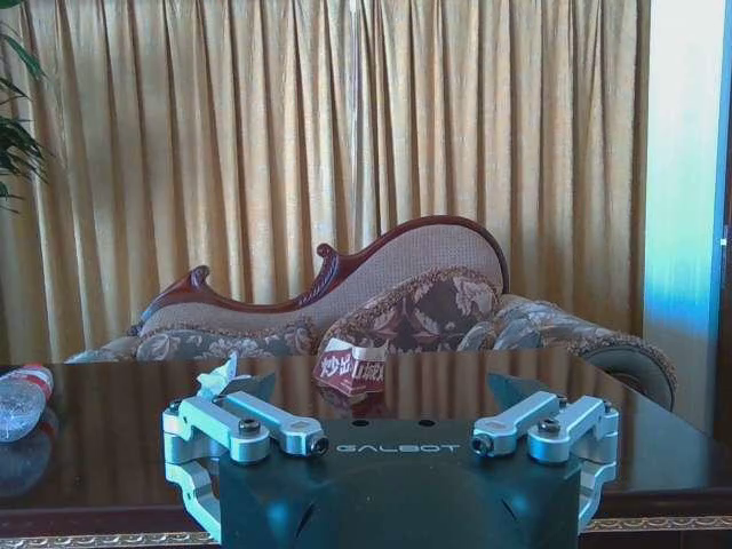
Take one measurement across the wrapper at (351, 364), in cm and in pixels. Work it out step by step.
Actual size ≈ 7.5 cm
Endpoints: (346, 396), (355, 345)
Apparent size = sqrt((355 - 346)^2 + (396 - 345)^2) = 52 px
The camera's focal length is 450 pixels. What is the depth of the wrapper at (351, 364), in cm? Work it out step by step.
Distance = focal length * actual size / apparent size = 450 * 7.5 / 52 = 64.9 cm
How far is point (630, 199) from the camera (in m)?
2.51
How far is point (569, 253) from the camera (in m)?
2.54
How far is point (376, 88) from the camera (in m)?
2.46
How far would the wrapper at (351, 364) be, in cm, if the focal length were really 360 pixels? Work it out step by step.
Distance = focal length * actual size / apparent size = 360 * 7.5 / 52 = 51.9 cm
